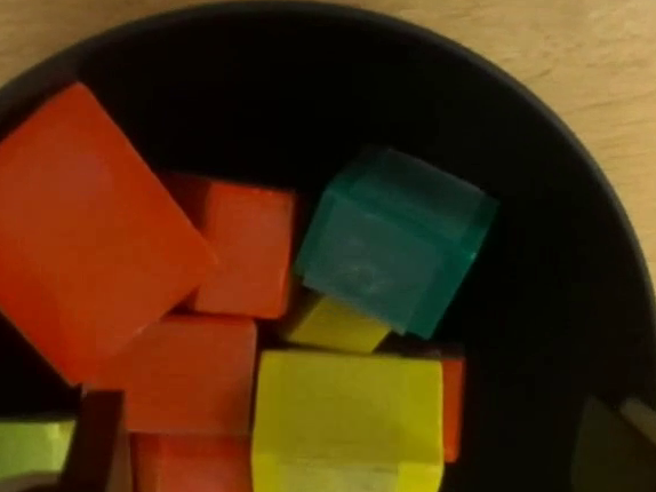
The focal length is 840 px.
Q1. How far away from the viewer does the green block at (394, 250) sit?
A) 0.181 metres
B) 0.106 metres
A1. A

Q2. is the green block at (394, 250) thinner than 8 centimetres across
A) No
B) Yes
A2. B

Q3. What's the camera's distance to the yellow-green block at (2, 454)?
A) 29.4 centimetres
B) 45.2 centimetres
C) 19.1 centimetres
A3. C

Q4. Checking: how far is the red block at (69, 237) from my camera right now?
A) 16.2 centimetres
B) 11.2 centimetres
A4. A

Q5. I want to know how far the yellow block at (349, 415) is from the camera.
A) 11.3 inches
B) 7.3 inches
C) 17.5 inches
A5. B

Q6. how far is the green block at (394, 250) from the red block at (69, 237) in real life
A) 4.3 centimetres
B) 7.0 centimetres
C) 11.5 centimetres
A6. B

